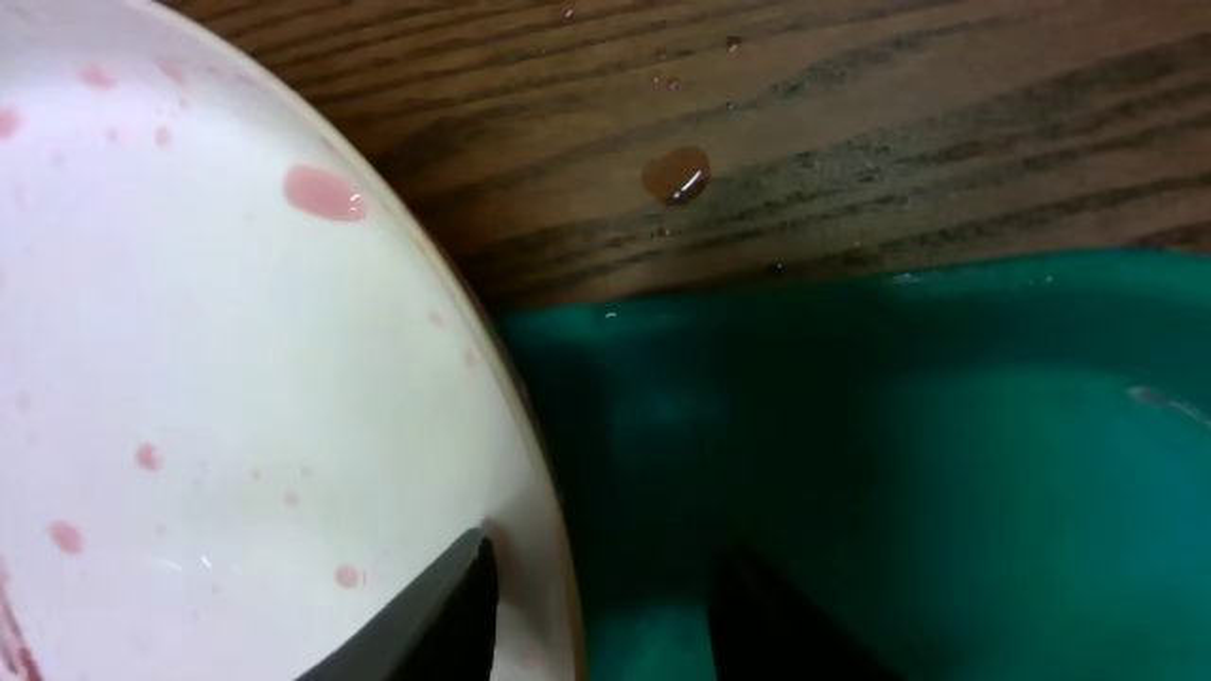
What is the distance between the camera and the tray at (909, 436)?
around 9.1 centimetres
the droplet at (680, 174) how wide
around 1.1 centimetres
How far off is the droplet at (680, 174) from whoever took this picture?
around 10.3 centimetres
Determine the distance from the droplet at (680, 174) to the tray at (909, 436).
around 5.4 centimetres
